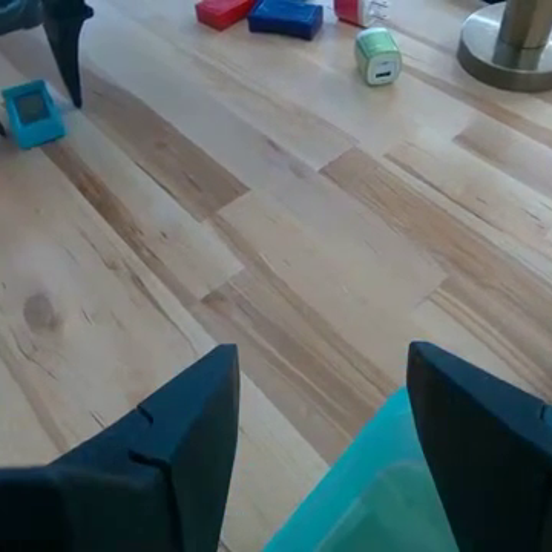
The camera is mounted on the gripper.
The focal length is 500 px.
The width across the blue clock works out to 34 millimeters.
